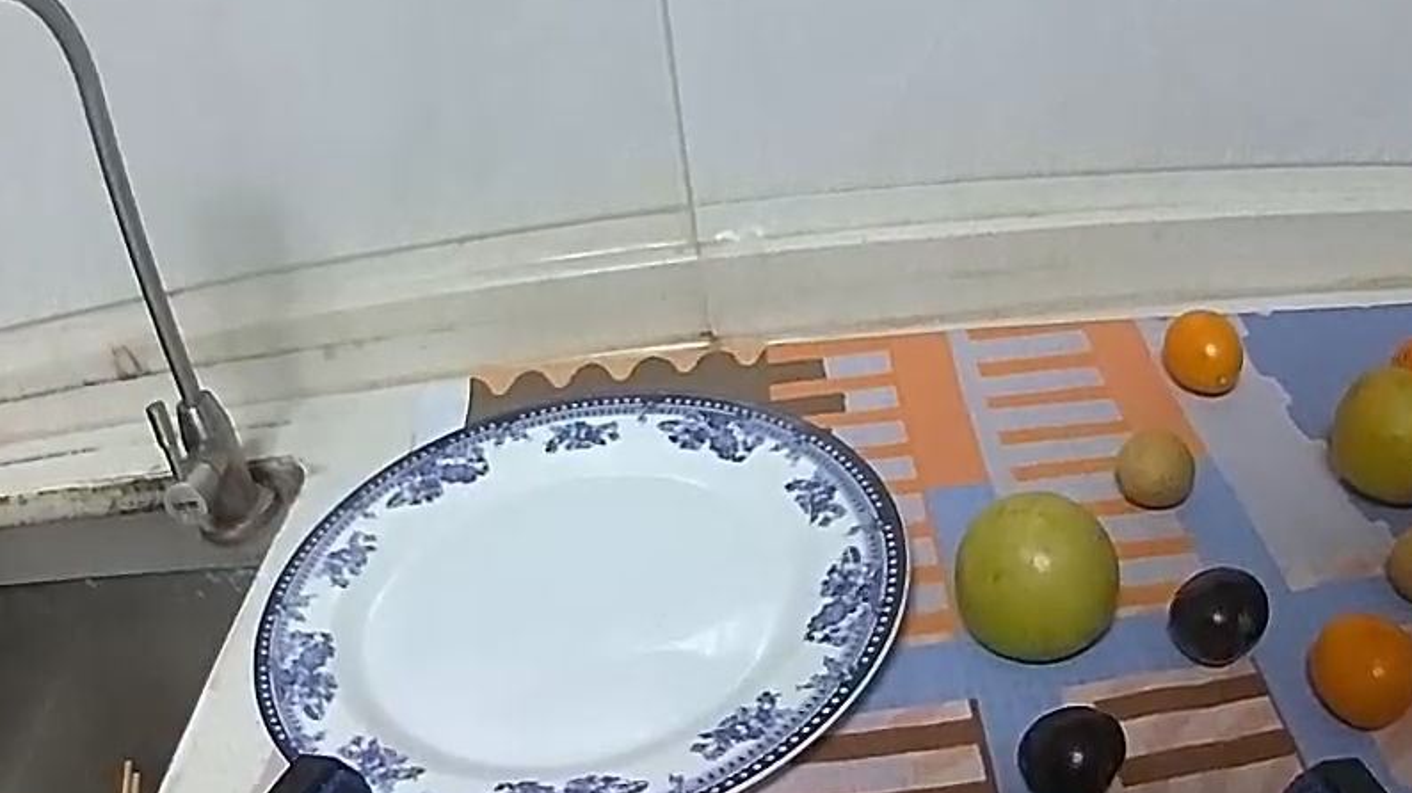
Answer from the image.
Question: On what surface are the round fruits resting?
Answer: The fruits are resting on a colorful patterned covering on the countertop.

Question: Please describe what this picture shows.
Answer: The picture shows a kitchen counter beside a sink and faucet, with an empty white plate with a blue floral rim and several green, orange, tan and dark round fruits on a patterned covering.

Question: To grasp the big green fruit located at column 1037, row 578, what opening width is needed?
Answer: ~1.9 inches

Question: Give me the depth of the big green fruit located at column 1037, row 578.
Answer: ~12.0 inches

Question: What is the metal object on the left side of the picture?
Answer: It is a faucet with a tall, curved spout.

